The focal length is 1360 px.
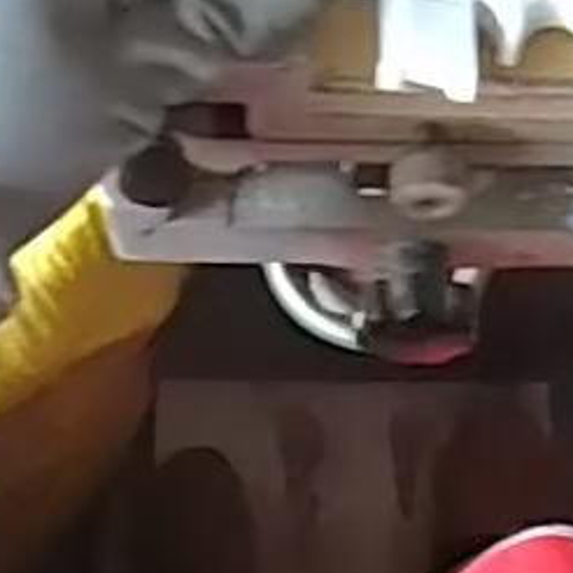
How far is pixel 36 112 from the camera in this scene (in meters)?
0.300

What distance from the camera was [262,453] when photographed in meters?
1.138

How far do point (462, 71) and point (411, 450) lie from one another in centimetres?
79.8

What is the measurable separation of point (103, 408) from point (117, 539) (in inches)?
4.13

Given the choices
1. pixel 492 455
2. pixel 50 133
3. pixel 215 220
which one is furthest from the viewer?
pixel 492 455

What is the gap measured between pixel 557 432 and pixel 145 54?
863mm

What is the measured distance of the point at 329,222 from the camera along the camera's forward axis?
0.429 m

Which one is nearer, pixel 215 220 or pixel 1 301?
pixel 1 301

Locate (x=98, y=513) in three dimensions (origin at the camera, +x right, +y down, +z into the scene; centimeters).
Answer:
(-15.2, 18.3, 112.8)

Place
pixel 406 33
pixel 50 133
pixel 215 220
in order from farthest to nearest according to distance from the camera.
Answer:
pixel 215 220
pixel 406 33
pixel 50 133

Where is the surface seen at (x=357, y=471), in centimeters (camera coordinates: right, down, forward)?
(5.7, 14.8, 111.9)

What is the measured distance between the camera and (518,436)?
3.657ft

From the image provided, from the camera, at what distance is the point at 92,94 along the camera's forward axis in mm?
305

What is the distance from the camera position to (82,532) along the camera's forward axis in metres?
1.122

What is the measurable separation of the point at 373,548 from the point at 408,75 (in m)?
0.804

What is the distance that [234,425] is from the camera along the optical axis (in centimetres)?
114.4

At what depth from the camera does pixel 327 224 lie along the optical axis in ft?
1.407

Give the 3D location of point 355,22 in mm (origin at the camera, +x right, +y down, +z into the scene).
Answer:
(18, -71, 360)

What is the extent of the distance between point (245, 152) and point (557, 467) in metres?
0.747

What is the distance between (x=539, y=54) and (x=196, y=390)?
0.812 meters

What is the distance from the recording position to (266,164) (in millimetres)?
430

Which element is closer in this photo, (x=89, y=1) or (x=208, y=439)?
(x=89, y=1)
